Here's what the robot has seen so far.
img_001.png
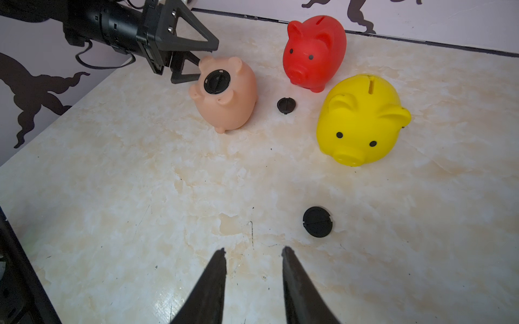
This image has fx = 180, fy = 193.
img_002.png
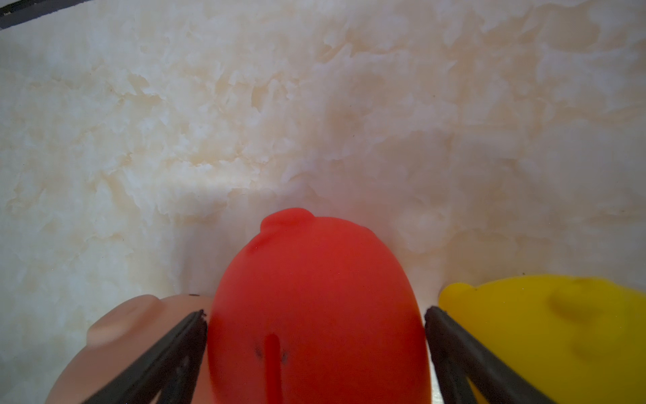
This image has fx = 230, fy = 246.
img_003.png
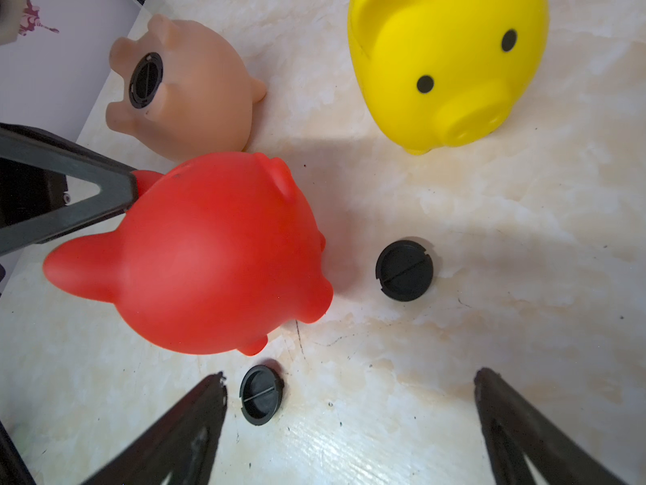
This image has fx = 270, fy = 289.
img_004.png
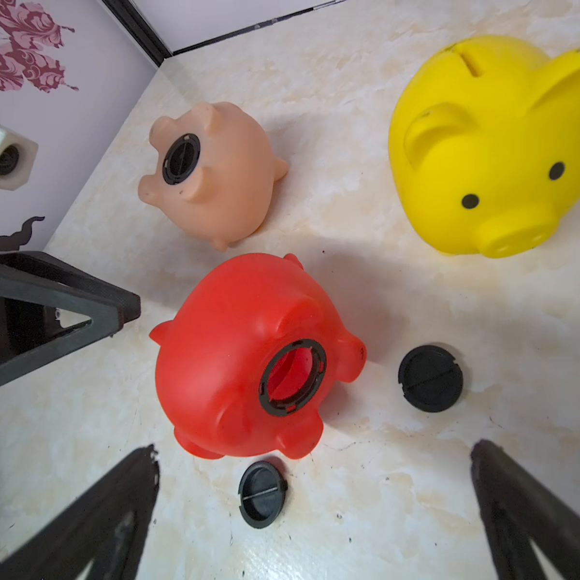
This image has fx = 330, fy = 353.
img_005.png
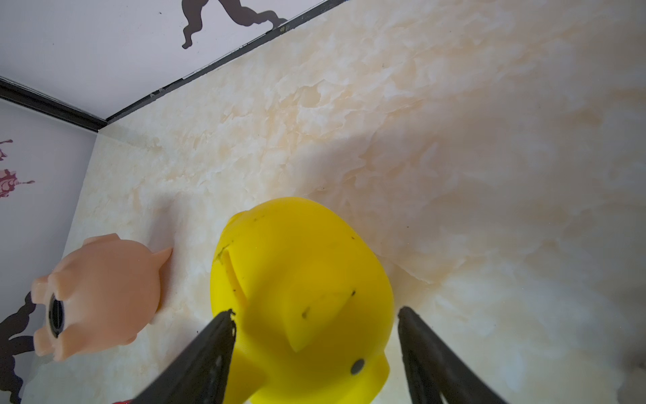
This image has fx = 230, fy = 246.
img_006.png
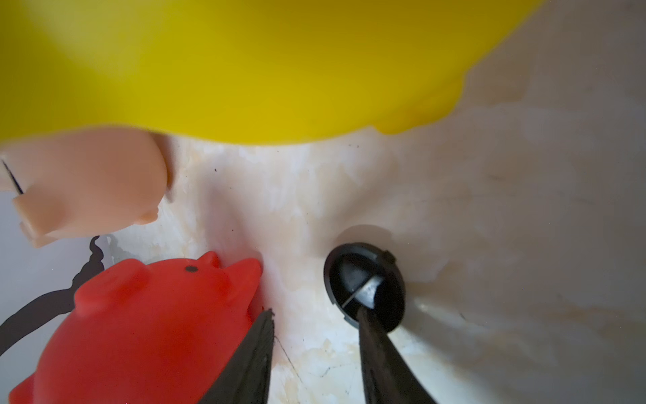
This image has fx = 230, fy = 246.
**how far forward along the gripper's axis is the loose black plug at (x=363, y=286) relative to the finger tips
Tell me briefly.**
Around 0.9 cm to go.

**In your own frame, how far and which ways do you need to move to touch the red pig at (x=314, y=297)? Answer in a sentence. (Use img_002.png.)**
Move the gripper 0.0 cm to the left, 2.1 cm up and 0.6 cm back.

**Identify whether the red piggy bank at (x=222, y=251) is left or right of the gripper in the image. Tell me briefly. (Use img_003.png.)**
Should be left.

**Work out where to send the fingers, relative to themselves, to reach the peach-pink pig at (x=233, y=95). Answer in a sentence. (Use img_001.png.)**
3.1 cm to the left, 4.2 cm up and 21.7 cm forward to get there.

